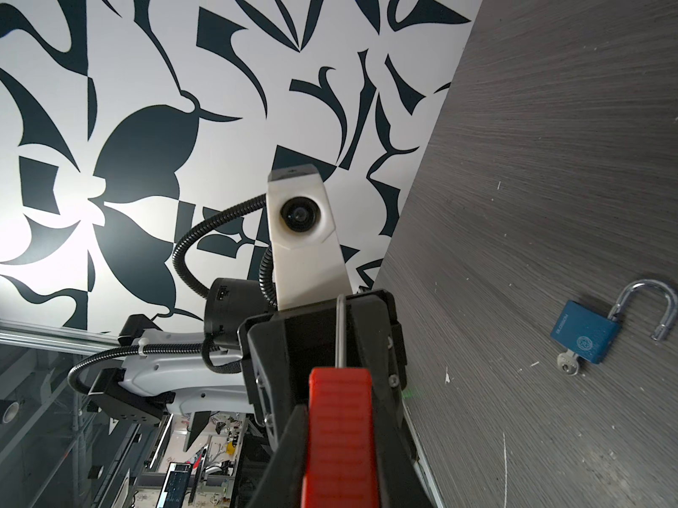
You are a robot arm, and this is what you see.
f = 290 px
Looking at the spot at (426, 53) and the spot at (563, 409), the one further back is the spot at (426, 53).
Looking at the spot at (529, 25) and the spot at (287, 254), the one further back is the spot at (529, 25).
Looking at the spot at (167, 203) and the spot at (376, 433), the one further back is the spot at (167, 203).
The z-distance from the camera to the spot at (666, 81) is 22 cm.
